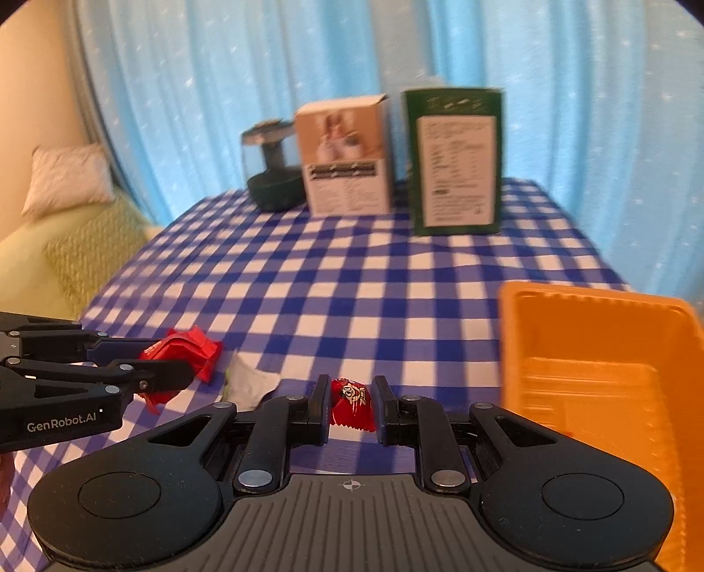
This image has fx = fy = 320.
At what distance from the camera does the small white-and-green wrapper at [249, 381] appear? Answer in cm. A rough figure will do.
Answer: 29 centimeters from the camera.
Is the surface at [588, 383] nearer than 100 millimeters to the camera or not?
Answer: nope
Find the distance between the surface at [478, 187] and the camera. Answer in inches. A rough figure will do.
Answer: 16 inches, roughly.
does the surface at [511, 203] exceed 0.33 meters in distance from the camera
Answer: yep
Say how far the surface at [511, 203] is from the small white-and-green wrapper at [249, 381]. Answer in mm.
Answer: About 499 millimeters.
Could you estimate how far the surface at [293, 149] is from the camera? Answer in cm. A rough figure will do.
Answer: I'd estimate 56 centimeters.
